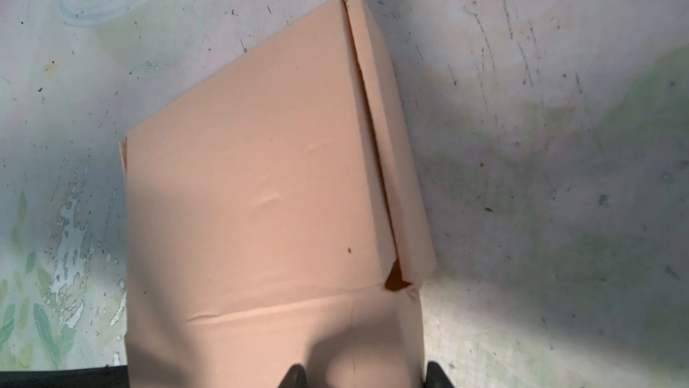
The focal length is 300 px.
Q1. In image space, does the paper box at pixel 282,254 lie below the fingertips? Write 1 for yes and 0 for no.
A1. 0

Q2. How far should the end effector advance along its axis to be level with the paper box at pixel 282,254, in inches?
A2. 1.1

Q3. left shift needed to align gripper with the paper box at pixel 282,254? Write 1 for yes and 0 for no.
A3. 1

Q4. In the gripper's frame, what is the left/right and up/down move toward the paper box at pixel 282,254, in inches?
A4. 1.0 left, then 1.0 up

